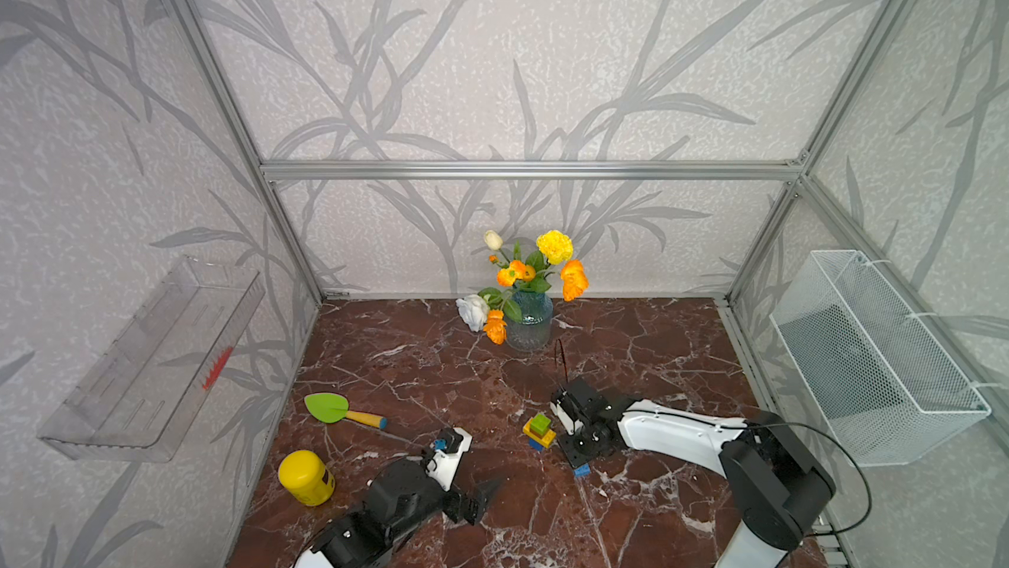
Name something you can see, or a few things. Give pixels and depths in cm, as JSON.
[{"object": "red pen", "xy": [215, 370], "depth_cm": 68.0}, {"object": "aluminium frame crossbar", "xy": [266, 172], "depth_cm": 95.0}, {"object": "yellow plastic jar", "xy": [303, 473], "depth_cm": 79.9}, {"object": "white wire mesh basket", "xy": [900, 408], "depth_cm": 61.1}, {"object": "green toy shovel", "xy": [326, 407], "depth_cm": 100.4}]
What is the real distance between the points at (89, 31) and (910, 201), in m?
1.274
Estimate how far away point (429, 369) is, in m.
1.081
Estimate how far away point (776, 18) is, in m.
0.770
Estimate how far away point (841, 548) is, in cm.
84.3
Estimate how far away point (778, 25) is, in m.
0.776
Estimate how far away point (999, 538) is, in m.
0.605
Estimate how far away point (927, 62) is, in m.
0.708
